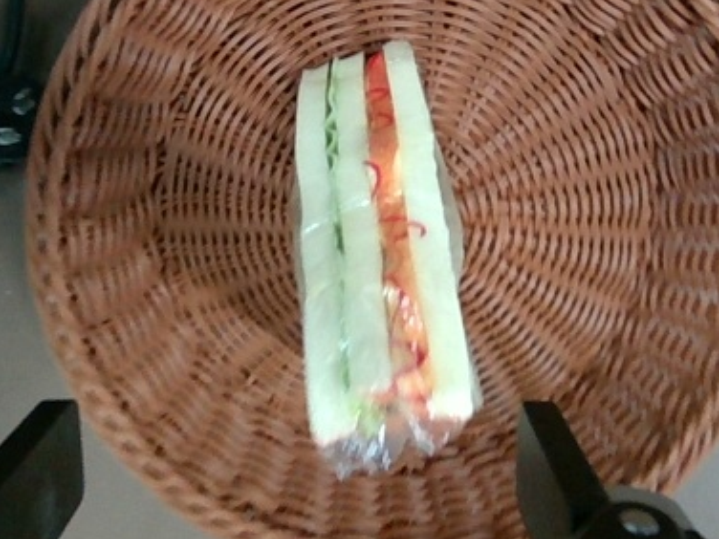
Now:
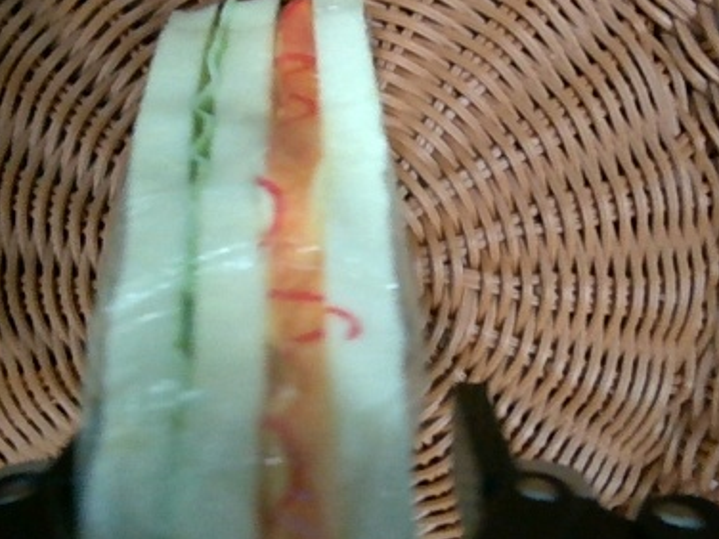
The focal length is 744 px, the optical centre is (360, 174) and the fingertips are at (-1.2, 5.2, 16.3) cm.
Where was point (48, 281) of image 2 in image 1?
[244, 245]
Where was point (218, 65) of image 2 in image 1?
[335, 101]
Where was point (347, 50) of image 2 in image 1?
[407, 84]
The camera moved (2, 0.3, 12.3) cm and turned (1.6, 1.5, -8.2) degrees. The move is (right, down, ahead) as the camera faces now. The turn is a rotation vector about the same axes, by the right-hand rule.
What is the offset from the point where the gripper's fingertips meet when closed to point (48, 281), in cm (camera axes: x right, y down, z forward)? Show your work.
Match in image 1: (244, 245)
Lens distortion: small
Without the rotation = (244, 245) rotated by (-1.6, -1.5, 8.2) degrees = (213, 248)
Shift in x = 213 - 48 = 165 px
Pixels from centre = 213 - 360 = -147 px
Depth = (focal length * move right - pixels from centre * move ahead) / shift = (744 * 2 - (-147) * 12.3) / 165 = (1488 - (-1808.1)) / 165 = 3296.1 / 165 = 20.0 cm
Right of the camera = (x - centre x) * depth / focal length = (48 - 360) * 20.0 / 744 = -8.4 cm
Down from the camera = (y - centre y) * depth / focal length = (281 - 174) * 20.0 / 744 = 2.9 cm
Offset = (right, down, depth) - fingertips = (-8.4, 2.9, 20.0) - (-1.2, 5.2, 16.3) = (-7.2, -2.3, 3.7) cm
Between the fingers? no
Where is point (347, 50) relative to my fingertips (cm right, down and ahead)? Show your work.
Match in image 1: (407, 84)
Lens distortion: small
Without the rotation = (407, 84) rotated by (-1.6, -1.5, 8.2) degrees = (398, 111)
Shift in y = 111 - 50 = 61 px
Pixels from centre = 111 - 174 = -63 px
Depth = (focal length * move down - pixels from centre * move ahead) / shift = (744 * 0.3 - (-63) * 12.3) / 61 = (223.2 - (-774.9)) / 61 = 998.1 / 61 = 16.4 cm
Right of the camera = (x - centre x) * depth / focal length = (347 - 360) * 16.4 / 744 = -0.3 cm
Down from the camera = (y - centre y) * depth / focal length = (50 - 174) * 16.4 / 744 = -2.7 cm
Offset = (right, down, depth) - fingertips = (-0.3, -2.7, 16.4) - (-1.2, 5.2, 16.3) = (0.9, -7.9, 0.1) cm
Between the fingers? no
